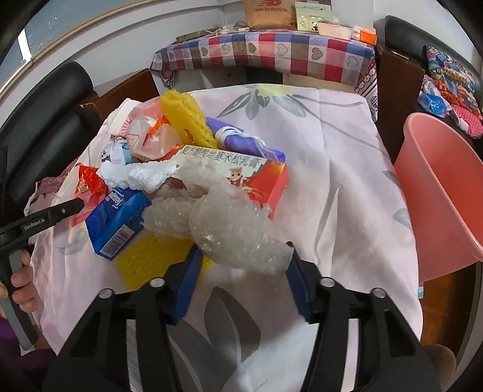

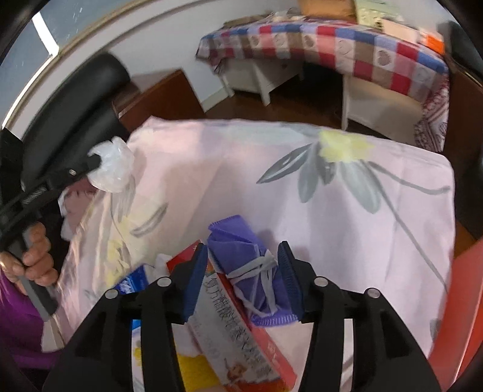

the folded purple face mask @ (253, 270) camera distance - 11.3 cm
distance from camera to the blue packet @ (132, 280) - 14.0 cm
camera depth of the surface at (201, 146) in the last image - 23.1 cm
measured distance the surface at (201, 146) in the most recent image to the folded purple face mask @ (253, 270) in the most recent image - 17.5 cm
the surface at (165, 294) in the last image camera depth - 6.7 cm
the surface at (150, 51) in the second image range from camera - 72.9 cm
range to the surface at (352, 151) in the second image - 14.7 cm
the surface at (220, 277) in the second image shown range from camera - 11.6 cm
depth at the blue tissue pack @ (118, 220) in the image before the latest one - 13.5 cm
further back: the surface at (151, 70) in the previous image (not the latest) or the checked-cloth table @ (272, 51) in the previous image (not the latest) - the surface at (151, 70) in the previous image (not the latest)
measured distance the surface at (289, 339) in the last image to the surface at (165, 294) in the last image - 10.0 cm
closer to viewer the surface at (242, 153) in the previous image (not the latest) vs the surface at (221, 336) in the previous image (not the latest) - the surface at (221, 336) in the previous image (not the latest)
